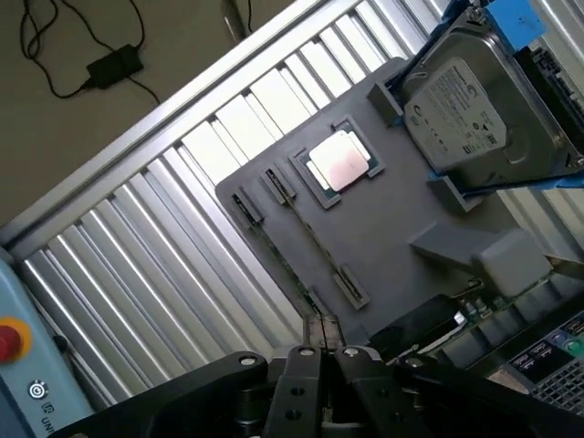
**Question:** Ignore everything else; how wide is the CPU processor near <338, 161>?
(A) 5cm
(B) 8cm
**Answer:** (A)

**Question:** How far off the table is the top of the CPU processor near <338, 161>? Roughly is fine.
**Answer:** 2cm

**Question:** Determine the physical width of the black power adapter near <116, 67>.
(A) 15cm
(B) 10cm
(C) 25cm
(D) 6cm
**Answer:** (B)

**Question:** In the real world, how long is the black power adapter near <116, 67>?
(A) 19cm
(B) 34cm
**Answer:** (A)

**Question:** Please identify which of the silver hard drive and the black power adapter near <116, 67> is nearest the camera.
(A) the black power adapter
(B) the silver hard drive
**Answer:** (B)

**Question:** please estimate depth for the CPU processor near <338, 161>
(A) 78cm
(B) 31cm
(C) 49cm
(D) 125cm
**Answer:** (B)

